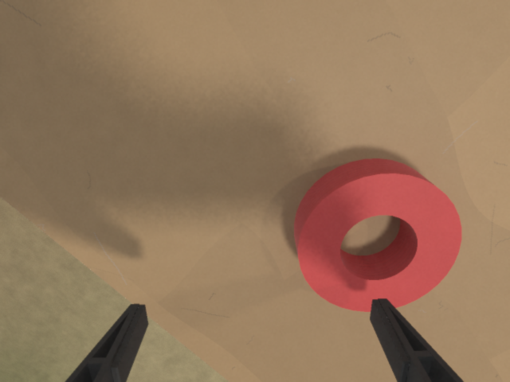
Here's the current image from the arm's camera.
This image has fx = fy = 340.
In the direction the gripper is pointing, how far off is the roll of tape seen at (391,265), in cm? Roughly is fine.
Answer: About 2 centimetres.
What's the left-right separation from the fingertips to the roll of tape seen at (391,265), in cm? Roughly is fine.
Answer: Right by 6 centimetres.
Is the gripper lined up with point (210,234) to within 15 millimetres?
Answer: No.
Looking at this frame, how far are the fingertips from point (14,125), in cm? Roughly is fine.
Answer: About 13 centimetres.
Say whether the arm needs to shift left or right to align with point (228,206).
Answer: Left.
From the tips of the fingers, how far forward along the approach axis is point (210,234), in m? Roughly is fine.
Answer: About 0.03 metres.
